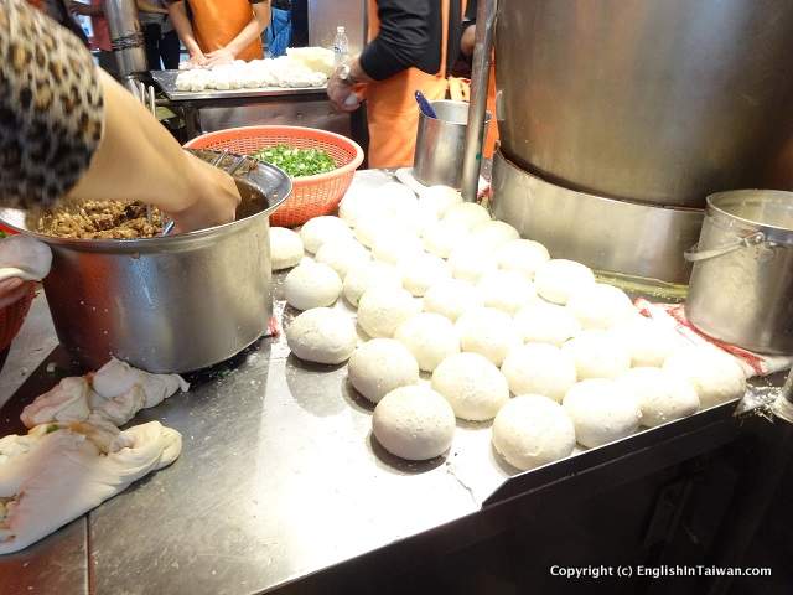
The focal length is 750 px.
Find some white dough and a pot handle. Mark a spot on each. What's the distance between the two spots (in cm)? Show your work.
White dough: pixel (533, 431), depth ≈ 68.4 cm
Pot handle: pixel (724, 248), depth ≈ 79.3 cm
Gap across the image ≈ 28.3 cm
Depth gap = 79.3 - 68.4 = 10.9 cm
Straight-line distance = √(gap across the image² + depth gap²) = √(28.3² + 10.9²) = 30.3 cm
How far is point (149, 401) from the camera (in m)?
0.732
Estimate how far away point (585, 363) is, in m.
0.783
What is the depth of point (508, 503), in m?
0.668
